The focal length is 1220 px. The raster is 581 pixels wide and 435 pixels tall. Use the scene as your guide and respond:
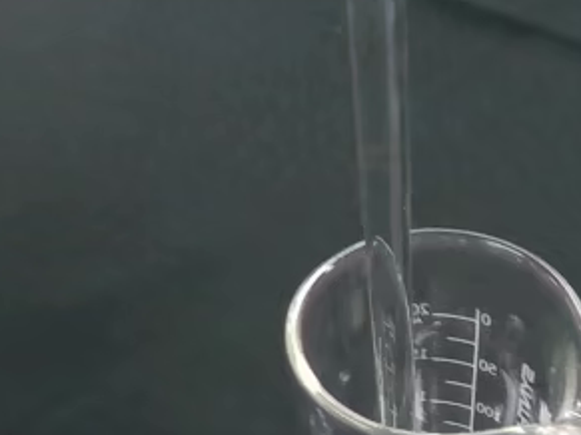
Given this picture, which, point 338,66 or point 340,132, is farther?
point 338,66

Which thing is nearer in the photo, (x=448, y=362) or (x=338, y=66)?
(x=448, y=362)

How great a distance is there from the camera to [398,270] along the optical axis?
0.964ft

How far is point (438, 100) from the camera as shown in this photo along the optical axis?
50.2cm

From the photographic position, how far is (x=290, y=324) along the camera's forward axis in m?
0.278

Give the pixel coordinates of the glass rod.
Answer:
(378,170)

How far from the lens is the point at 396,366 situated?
0.312 meters

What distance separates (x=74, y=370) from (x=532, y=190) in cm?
18.1

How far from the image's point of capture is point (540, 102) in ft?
1.631

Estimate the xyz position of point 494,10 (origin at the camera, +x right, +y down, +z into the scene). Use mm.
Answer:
(88, -90, 548)

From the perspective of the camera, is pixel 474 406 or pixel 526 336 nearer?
pixel 526 336

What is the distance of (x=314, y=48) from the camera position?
536mm

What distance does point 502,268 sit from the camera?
0.297 meters

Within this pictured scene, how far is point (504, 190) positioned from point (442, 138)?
3.8 centimetres

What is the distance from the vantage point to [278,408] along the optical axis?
1.265 ft

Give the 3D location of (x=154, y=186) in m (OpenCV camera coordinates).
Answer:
(-0.053, -0.012, 0.472)

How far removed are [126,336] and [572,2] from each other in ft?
0.858

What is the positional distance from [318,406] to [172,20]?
329 millimetres
